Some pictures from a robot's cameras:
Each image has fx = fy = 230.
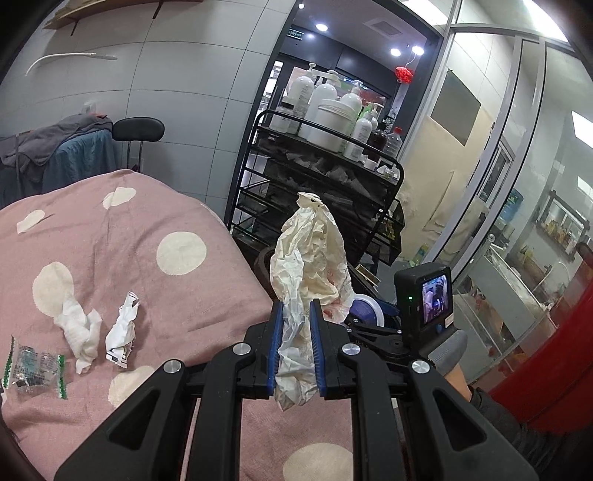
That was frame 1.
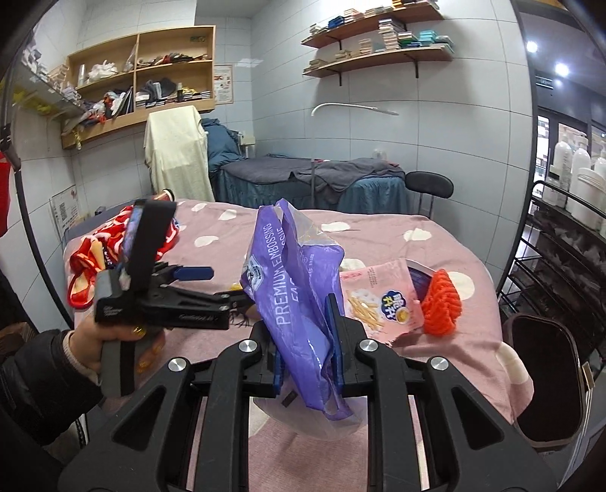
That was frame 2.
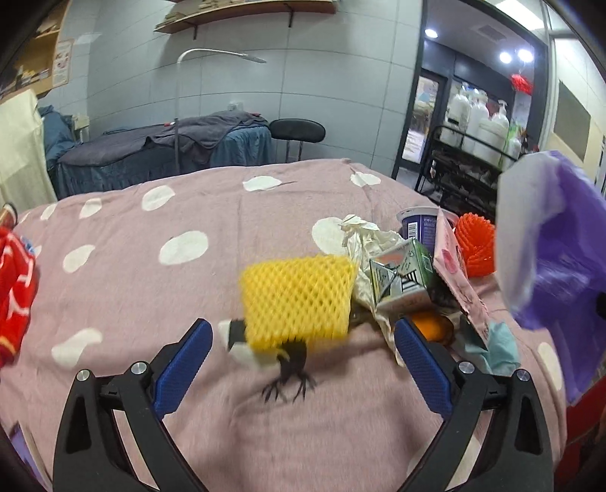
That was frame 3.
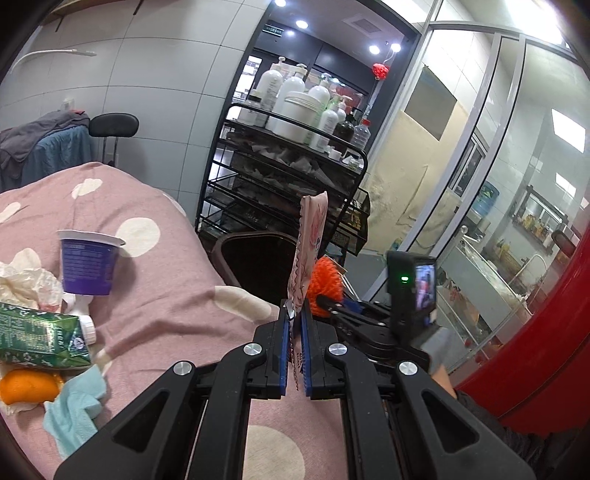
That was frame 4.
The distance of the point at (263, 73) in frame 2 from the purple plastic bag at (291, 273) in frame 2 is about 310.5 cm.
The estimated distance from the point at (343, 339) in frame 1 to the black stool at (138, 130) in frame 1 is 127.7 cm.
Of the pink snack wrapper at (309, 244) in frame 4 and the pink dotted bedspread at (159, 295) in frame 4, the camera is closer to the pink snack wrapper.
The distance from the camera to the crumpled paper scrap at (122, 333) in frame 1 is 15.9 cm.
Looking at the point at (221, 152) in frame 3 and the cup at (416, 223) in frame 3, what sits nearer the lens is the cup at (416, 223) in frame 3.
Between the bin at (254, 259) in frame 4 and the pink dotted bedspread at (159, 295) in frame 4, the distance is 32.4 cm.
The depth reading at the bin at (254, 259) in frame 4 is 51.5 cm.
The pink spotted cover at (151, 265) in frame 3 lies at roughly 23.8 cm from the camera.
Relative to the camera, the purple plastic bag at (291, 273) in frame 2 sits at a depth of 10.7 cm.
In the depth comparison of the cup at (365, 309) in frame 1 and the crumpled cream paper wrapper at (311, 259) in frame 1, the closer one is the crumpled cream paper wrapper.
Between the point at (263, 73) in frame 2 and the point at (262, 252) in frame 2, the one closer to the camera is the point at (262, 252) in frame 2.
